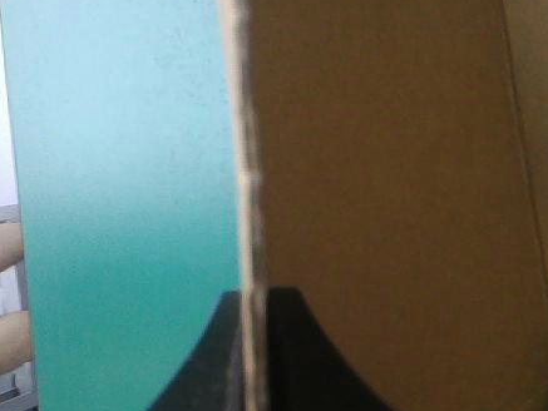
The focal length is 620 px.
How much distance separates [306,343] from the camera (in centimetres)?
9.5

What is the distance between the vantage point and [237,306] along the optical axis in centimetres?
10.8

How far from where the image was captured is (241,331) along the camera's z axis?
0.10 m

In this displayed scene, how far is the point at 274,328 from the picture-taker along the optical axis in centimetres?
10.1

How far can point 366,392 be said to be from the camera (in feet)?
0.27

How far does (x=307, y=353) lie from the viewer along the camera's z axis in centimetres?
9.2

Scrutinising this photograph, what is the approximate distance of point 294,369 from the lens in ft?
0.29

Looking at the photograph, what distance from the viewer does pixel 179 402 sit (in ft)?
0.26
